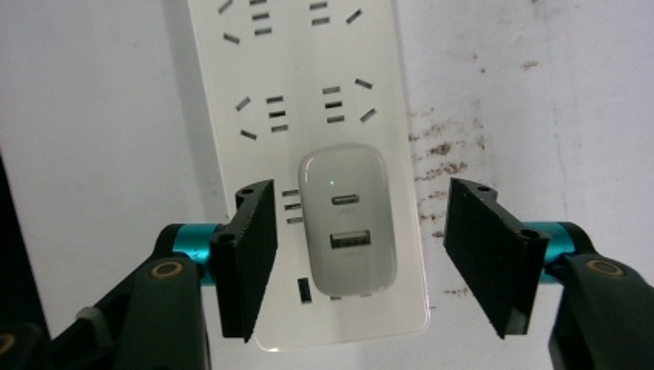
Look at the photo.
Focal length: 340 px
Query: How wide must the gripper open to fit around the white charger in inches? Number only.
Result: 1.5
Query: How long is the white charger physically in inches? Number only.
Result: 2.6
